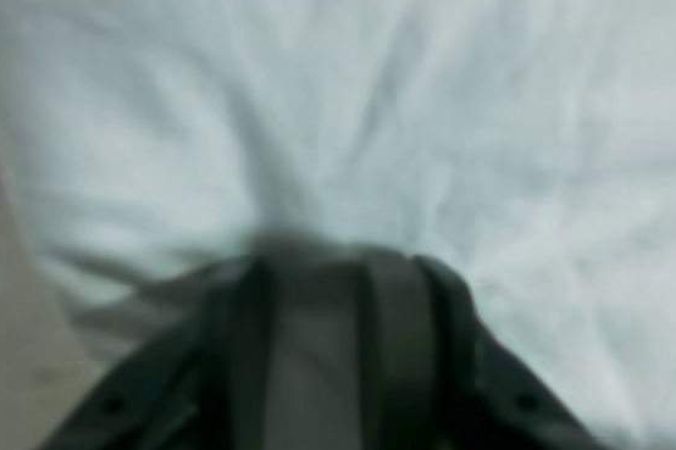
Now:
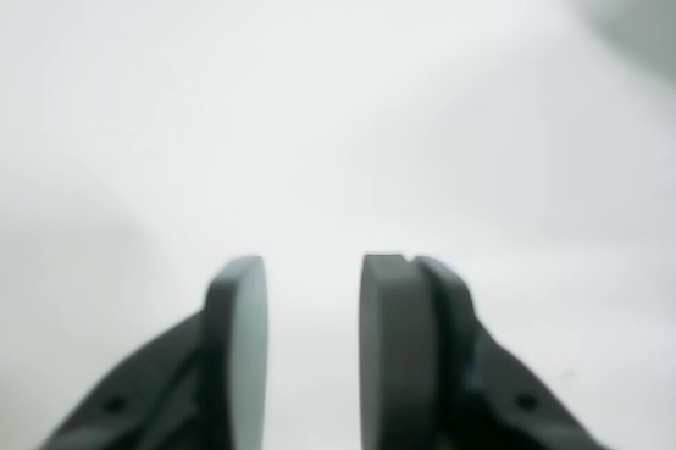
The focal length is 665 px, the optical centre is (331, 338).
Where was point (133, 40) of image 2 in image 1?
out of view
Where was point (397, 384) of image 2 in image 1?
on the gripper
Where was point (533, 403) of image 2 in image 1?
on the gripper
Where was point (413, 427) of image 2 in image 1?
on the gripper
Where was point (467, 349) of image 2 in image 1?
on the gripper
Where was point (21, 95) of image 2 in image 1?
out of view
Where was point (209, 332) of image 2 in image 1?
on the gripper
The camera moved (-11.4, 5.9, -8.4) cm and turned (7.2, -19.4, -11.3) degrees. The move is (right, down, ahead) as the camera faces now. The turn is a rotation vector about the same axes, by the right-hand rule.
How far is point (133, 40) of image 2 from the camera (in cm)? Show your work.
Match in image 1: out of view, so can't triangulate
Estimated depth ≈ 22.8 cm
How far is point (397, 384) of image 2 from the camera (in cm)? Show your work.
Match in image 1: it moves with the camera, so can't triangulate
Estimated depth ≈ 8.8 cm
